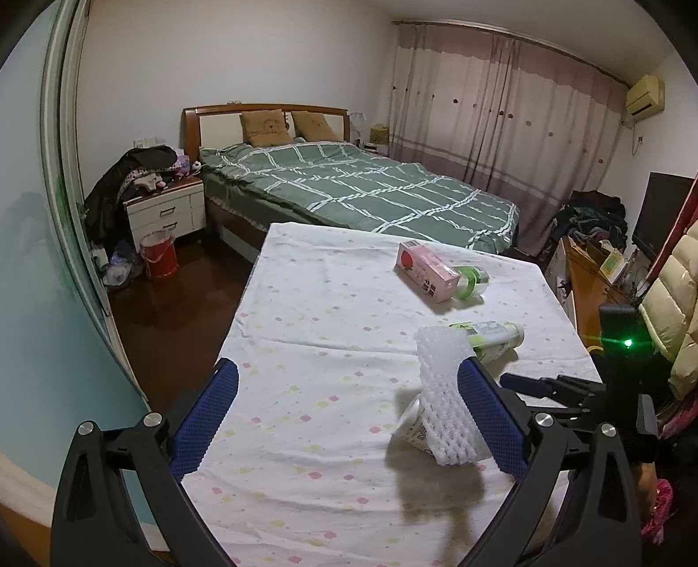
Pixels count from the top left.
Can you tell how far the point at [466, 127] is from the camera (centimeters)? 261.2 cm
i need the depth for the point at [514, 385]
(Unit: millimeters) 234 mm
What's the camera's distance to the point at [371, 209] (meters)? 1.268 m
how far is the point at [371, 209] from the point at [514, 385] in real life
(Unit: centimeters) 113.4 cm
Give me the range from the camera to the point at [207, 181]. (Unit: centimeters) 164.5 cm
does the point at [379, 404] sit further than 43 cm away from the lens No
